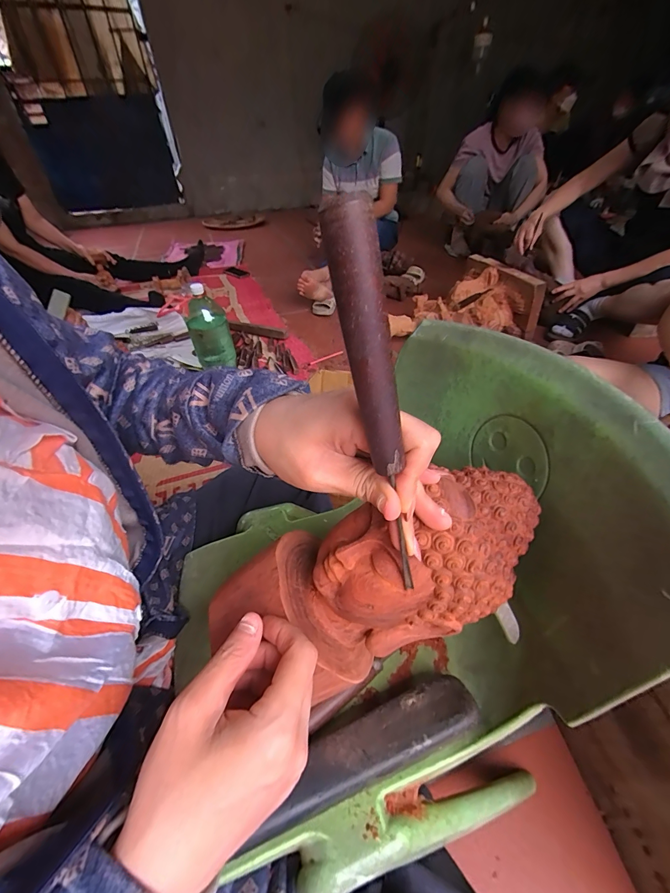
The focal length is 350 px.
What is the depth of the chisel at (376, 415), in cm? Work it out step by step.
Edge pixels: (336, 199), (411, 586)
Actual span ≈ 18.4 cm
Apparent span = √((411 - 336)² + (586 - 199)²) = 394 px
Depth = focal length × actual span / apparent span = 350 × 18.4 / 394 = 16.3 cm
